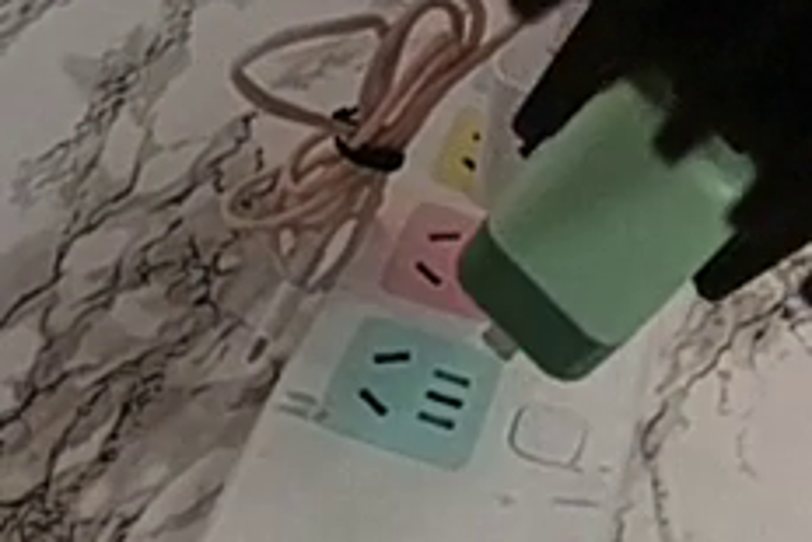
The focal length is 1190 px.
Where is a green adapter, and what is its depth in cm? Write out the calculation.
Position in the image: (607, 225)
Edges: (531, 154), (672, 295)
Apparent span = sqrt((672 - 531)**2 + (295 - 154)**2) = 199 px
Physical span ~ 2.7 cm
Distance = focal length * physical span / apparent span = 1190 * 2.7 / 199 = 16.1 cm
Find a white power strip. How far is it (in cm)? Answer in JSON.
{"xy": [411, 522], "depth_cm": 23.4}
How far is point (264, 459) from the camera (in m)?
0.24
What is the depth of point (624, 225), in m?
0.15
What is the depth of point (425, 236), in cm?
29.2
